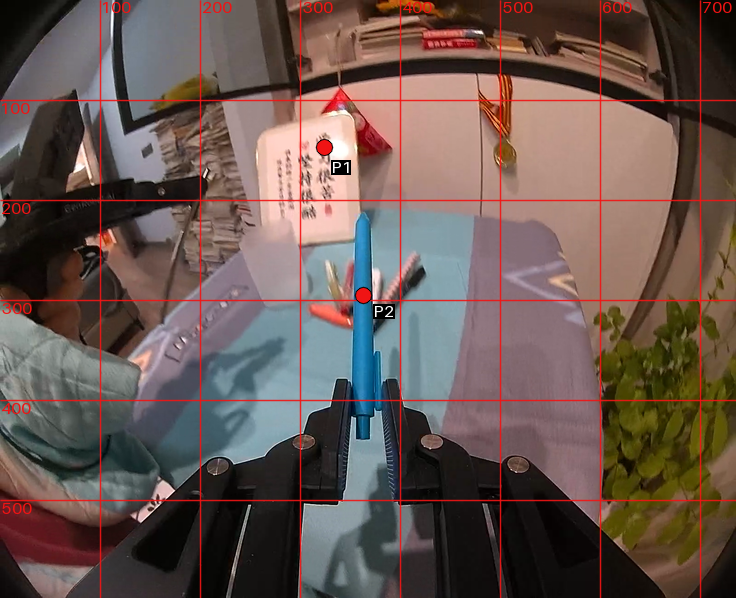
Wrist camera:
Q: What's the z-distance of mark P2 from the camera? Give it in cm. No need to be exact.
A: 15 cm
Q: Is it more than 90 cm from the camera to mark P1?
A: no
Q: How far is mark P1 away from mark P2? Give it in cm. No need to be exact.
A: 41 cm
